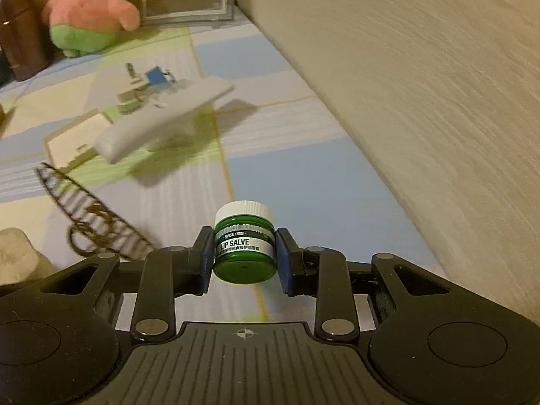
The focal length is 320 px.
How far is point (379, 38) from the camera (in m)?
0.20
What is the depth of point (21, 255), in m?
0.16
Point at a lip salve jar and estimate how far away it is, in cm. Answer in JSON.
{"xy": [244, 228], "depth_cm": 12.9}
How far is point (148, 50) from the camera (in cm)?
51.1
